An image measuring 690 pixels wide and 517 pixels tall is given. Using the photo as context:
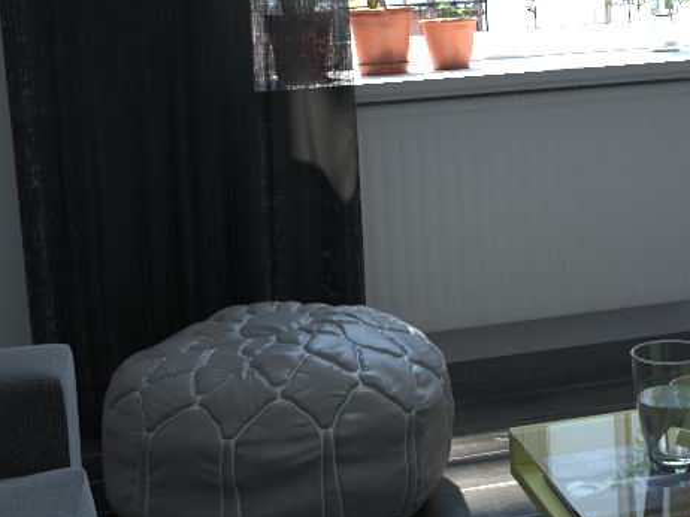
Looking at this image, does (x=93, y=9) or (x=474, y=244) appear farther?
(x=474, y=244)

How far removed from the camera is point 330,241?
3.20 m

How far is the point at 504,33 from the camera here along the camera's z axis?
3.78 m

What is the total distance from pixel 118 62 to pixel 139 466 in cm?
100

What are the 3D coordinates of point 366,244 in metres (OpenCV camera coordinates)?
(0.06, -0.04, 3.39)

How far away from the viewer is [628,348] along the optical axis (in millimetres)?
3560

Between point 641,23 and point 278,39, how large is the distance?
51.1 inches

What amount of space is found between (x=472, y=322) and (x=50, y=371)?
5.28 ft

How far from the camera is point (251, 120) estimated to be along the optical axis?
3.09m

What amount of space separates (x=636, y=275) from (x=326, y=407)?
1387 mm

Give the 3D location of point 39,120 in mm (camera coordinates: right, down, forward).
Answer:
(-685, -315, 3056)

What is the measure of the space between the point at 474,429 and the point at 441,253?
0.53 meters

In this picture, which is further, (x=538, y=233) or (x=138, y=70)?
(x=538, y=233)

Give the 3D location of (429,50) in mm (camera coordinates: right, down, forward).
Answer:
(223, -556, 3523)

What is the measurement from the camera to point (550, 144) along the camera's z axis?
3409 mm

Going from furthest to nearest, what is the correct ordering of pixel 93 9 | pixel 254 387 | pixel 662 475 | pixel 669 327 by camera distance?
pixel 662 475 > pixel 669 327 > pixel 93 9 > pixel 254 387

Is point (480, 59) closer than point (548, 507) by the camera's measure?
No

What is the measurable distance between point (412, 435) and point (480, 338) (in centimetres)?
112

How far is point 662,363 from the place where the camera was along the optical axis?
5.34 feet

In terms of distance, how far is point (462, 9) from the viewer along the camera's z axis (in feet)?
11.6

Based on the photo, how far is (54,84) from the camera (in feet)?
9.96

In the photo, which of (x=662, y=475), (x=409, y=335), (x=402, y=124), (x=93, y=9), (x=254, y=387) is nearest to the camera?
(x=254, y=387)

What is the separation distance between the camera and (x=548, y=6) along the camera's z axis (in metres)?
3.81
